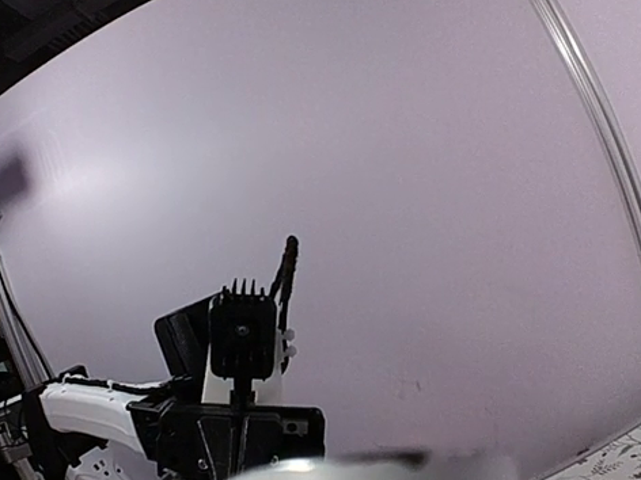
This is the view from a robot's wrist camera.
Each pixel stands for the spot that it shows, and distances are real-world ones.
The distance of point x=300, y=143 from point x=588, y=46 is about 48 cm.
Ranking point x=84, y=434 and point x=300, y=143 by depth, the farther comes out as point x=300, y=143.
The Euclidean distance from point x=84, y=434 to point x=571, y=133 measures 81 cm.
